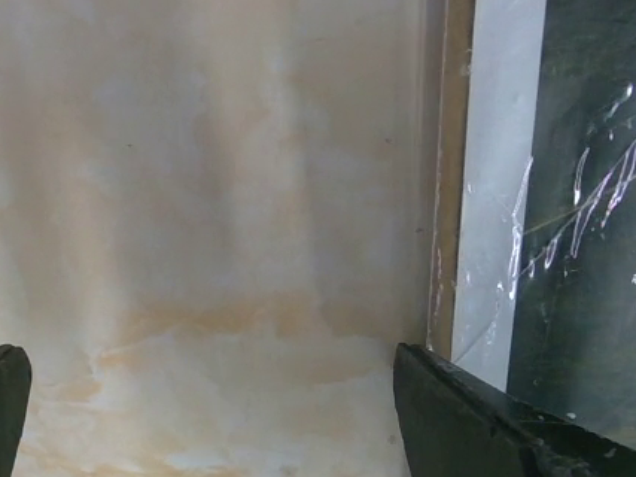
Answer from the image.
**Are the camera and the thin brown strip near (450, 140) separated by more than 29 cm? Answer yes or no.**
No.

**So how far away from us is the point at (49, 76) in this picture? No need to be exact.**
15 cm.

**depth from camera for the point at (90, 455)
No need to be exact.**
18 cm.

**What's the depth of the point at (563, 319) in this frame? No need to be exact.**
14 cm.

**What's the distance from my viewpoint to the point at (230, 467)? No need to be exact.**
17 cm.

